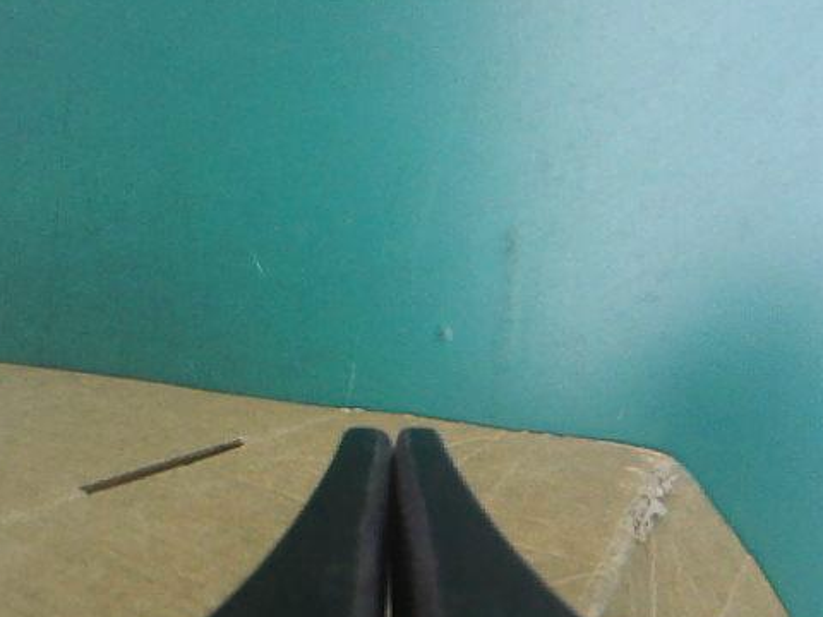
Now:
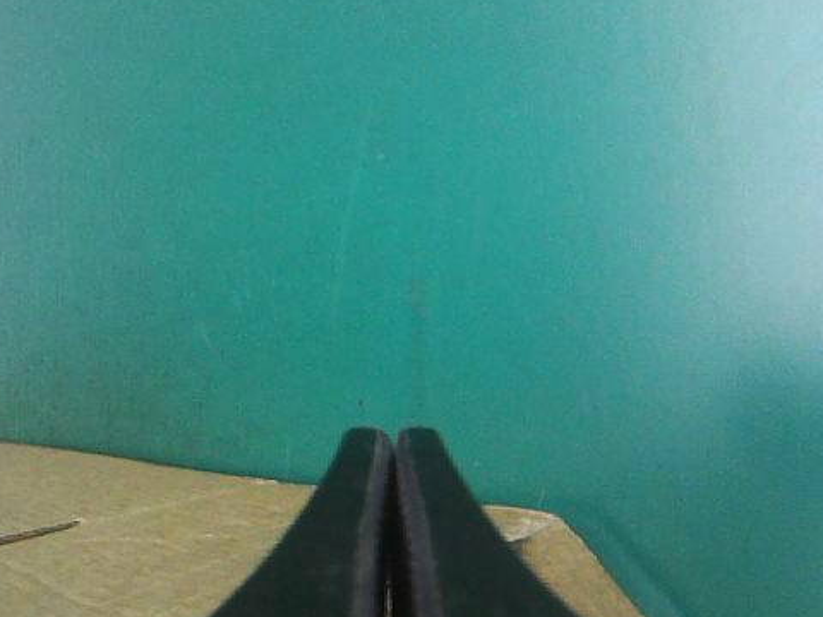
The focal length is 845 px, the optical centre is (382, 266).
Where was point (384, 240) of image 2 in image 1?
[474, 193]
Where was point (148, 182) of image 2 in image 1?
[193, 117]
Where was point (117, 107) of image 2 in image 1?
[157, 39]
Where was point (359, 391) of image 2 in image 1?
[436, 323]
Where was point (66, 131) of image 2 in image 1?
[83, 55]
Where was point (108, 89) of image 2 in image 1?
[146, 20]
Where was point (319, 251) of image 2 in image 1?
[401, 197]
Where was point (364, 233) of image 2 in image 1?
[452, 185]
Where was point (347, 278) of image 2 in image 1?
[430, 223]
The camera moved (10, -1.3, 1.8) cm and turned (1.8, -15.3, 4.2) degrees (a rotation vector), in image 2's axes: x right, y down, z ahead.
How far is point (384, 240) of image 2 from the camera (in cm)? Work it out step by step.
Same point in image 1: (474, 193)
Lens distortion: small
Without the rotation = (474, 193) rotated by (-1.8, 15.3, -4.2) degrees = (709, 200)
Parallax in x = 709 - 384 = 325 px
Pixels from centre = 709 - 382 = 327 px
Depth = (focal length * move right - pixels from centre * move ahead) / parallax = (845 * 10 - 327 * 1.8) / 325 = (8450 - 588.6) / 325 = 7861.4 / 325 = 24.2 cm
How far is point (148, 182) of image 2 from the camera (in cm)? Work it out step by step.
Same point in image 1: (193, 117)
Lens distortion: small
Without the rotation = (193, 117) rotated by (-1.8, 15.3, -4.2) degrees = (413, 153)
Parallax in x = 413 - 148 = 265 px
Pixels from centre = 413 - 382 = 31 px
Depth = (focal length * move right - pixels from centre * move ahead) / parallax = (845 * 10 - 31 * 1.8) / 265 = (8450 - 55.8) / 265 = 8394.2 / 265 = 31.7 cm
